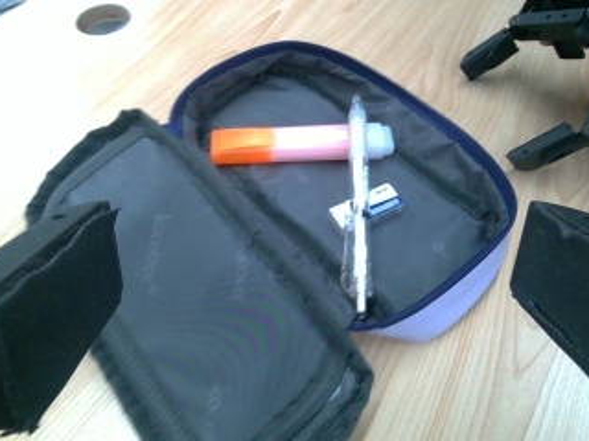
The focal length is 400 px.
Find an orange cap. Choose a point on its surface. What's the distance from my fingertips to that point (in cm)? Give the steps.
Where the fingertips would meet: at (326, 227), depth ≈ 11.2 cm
Orange cap: at (240, 146), depth ≈ 25.8 cm
Ahead = object depth - fingertip depth = 25.8 - 11.2 = 14.6 cm
Right of the fingertips ≈ -4.3 cm
Down from the fingertips ≈ -5.0 cm
Total distance = sqrt(ahead^2 + right^2 + down^2) = sqrt(14.6^2 + (-4.3)^2 + (-5.0)^2) = 16.0 cm
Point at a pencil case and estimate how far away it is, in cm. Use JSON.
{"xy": [227, 353], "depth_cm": 19.1}
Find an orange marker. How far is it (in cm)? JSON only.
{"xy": [306, 142], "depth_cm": 26.0}
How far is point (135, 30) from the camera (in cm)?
36.2
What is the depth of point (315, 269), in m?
0.229
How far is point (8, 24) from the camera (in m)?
0.363
